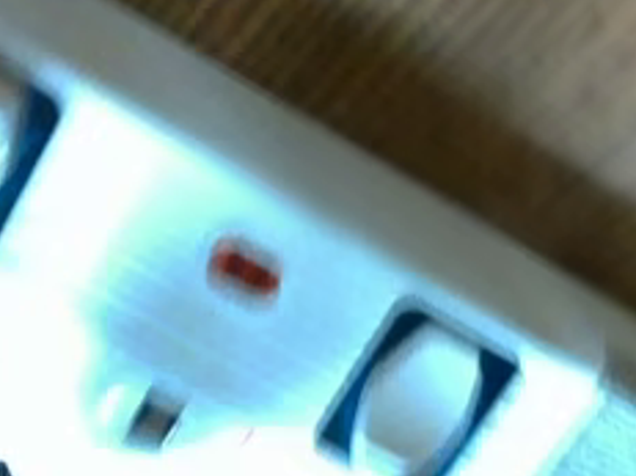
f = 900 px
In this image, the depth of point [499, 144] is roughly 10 centimeters.
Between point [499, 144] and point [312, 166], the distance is 2 centimeters.
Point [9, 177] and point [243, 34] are 3 centimeters apart.
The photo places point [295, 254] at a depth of 9 centimeters.
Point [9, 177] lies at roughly 9 centimeters from the camera.
